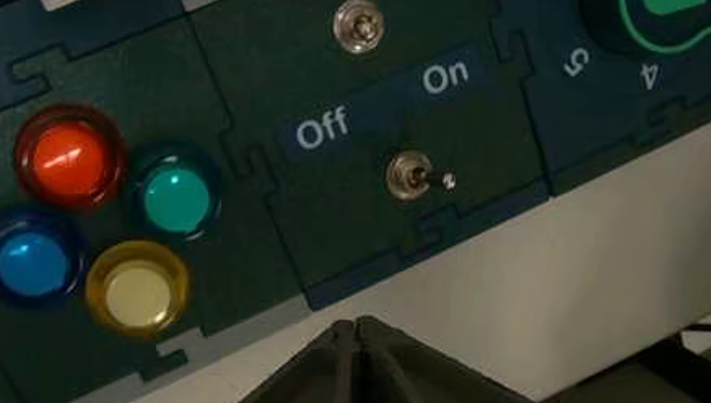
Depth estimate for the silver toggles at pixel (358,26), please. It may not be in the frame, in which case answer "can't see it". 0.231m
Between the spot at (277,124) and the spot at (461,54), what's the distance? 0.068m
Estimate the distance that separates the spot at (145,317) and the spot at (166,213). 0.035m
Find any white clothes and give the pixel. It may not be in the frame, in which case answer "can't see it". can't see it
